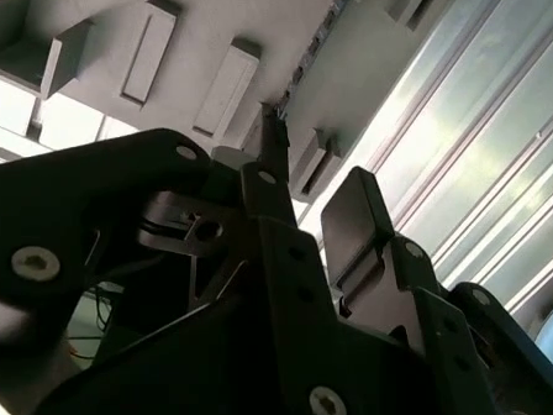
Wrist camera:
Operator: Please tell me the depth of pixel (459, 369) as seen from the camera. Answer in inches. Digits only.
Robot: 3.2
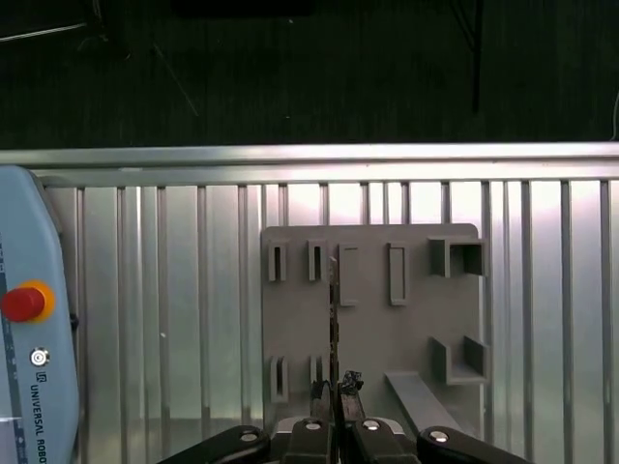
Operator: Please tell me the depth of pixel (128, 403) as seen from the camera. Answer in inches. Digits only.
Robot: 14.6
